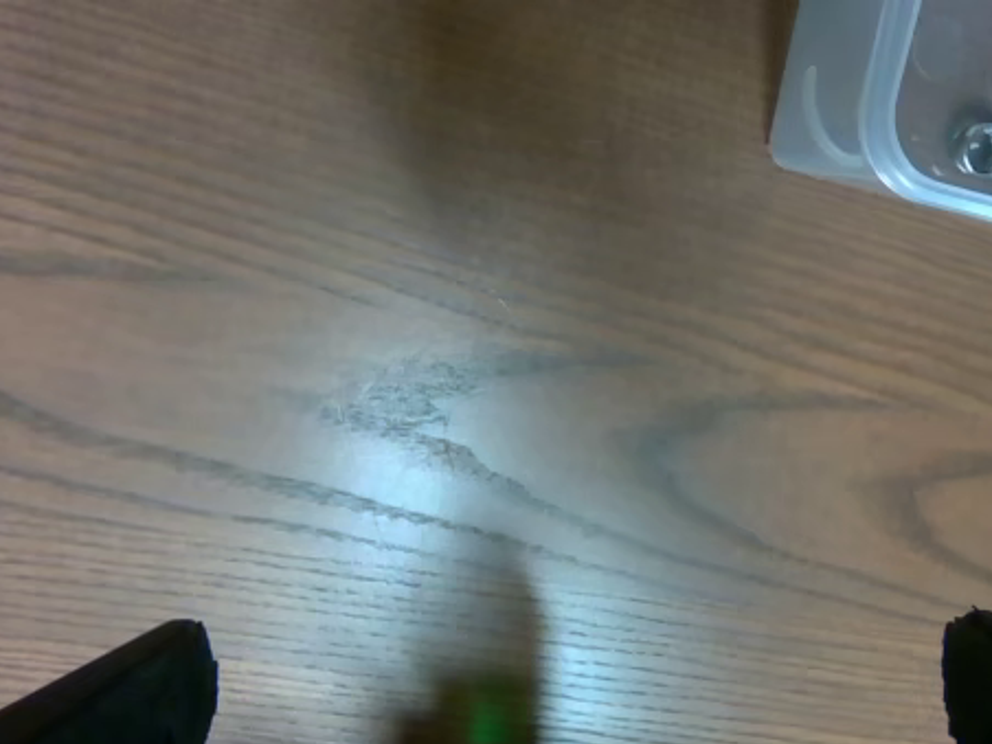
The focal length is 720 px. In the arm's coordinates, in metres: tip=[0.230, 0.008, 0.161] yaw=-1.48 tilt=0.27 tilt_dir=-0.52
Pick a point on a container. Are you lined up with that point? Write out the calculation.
Container: pixel (920, 95)
Going straight down, the gripper lands at: (526, 376)
Error right in the image ≈ 0.141 m
Error up in the image ≈ 0.102 m
Image right, in the arm's axes = (cos(yaw), sin(yaw)) = (cos(-1.48), sin(-1.48)) = (0.091, -0.996)
Image up, in the arm's axes = (-sin(yaw), cos(yaw)) = (0.996, 0.091)
Move = error right * image right + error up * image up = 0.141 * (0.091, -0.996) + 0.102 * (0.996, 0.091) = (0.114, -0.131) m
Target = tip + move = (0.230, 0.008) + (0.114, -0.131) = (0.344, -0.123) m
Distance to move = sqrt(0.114^2 + (-0.131)^2) = 0.174 m
Lined up (within 0.02 m)? 0.174 >= 0.02, so no
